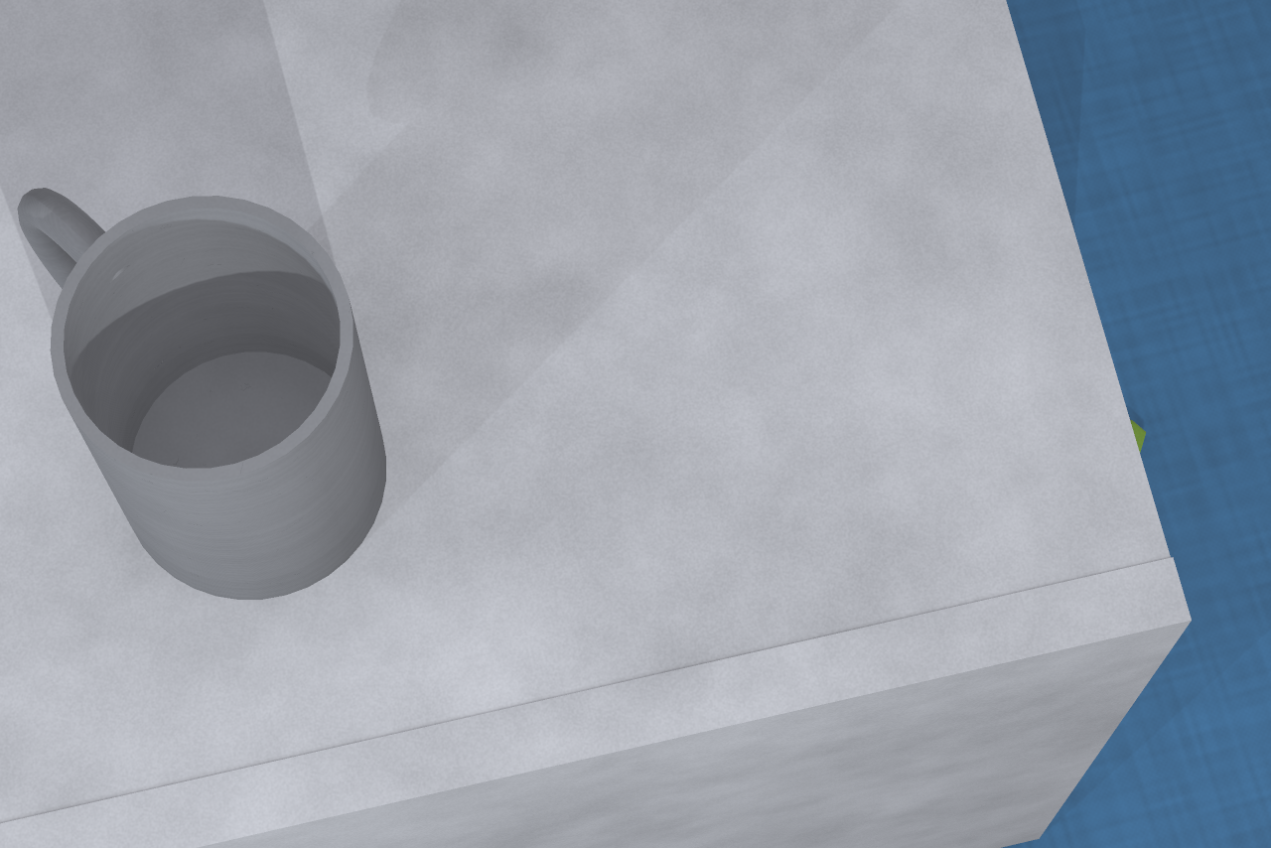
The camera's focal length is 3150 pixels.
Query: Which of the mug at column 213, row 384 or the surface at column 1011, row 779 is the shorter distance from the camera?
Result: The mug at column 213, row 384.
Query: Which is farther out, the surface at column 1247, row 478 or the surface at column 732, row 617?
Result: The surface at column 1247, row 478.
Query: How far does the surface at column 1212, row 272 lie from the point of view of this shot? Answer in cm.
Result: 117.3 cm.
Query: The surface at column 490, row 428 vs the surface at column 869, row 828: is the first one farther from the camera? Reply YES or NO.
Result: NO.
